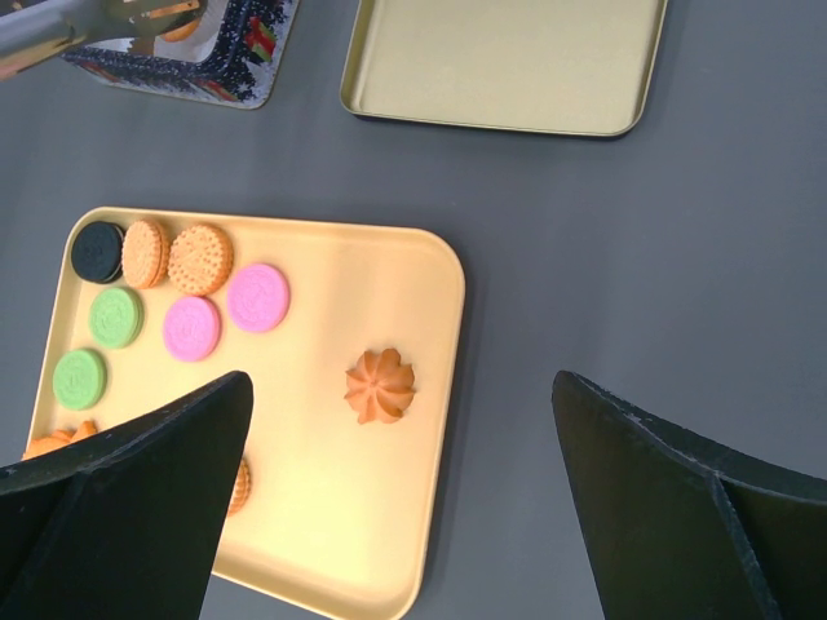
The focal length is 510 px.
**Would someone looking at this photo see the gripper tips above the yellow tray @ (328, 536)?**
Yes.

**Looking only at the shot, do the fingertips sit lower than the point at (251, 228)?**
Yes.

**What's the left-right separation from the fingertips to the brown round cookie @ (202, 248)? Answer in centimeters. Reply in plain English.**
Something like 13.5 cm left.

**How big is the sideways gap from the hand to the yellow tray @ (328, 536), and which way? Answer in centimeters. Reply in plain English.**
Approximately 4.6 cm left.

